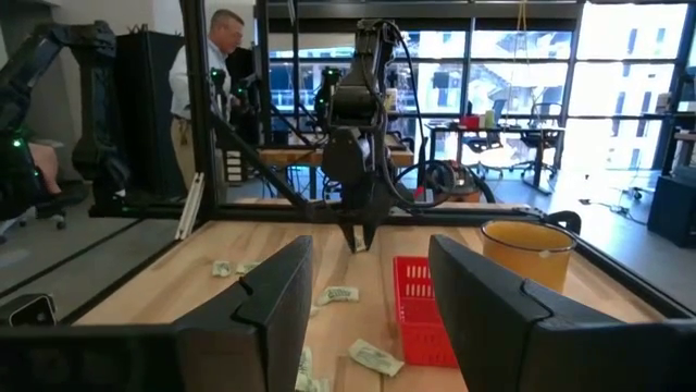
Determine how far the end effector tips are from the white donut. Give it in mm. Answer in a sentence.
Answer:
I can't find the white donut in this picture.
